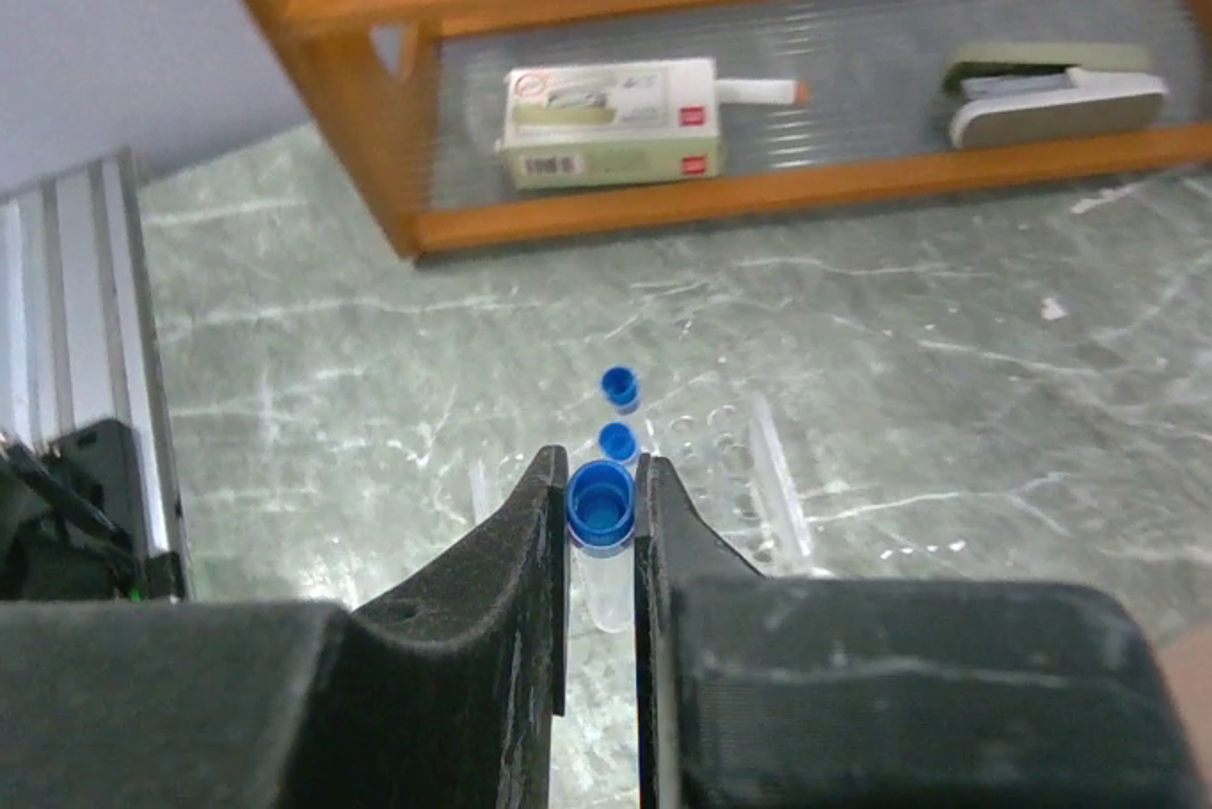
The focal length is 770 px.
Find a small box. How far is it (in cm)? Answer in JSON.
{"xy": [605, 123], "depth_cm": 39.4}
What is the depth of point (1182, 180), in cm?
41.2
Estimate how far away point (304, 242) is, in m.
0.446
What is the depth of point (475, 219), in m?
0.412
